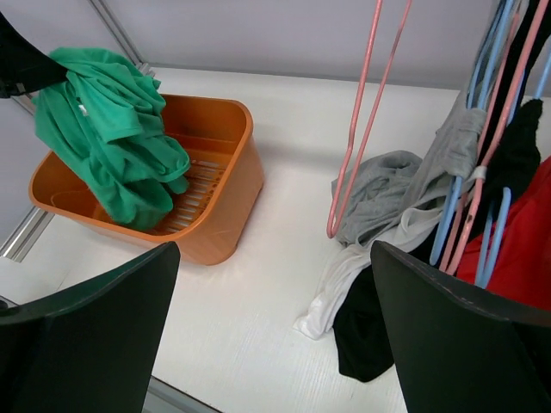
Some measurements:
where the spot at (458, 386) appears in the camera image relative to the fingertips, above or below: below
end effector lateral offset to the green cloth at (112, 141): 8.9 in left
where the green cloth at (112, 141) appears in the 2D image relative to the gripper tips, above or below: above
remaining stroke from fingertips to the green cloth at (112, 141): 11.2 in
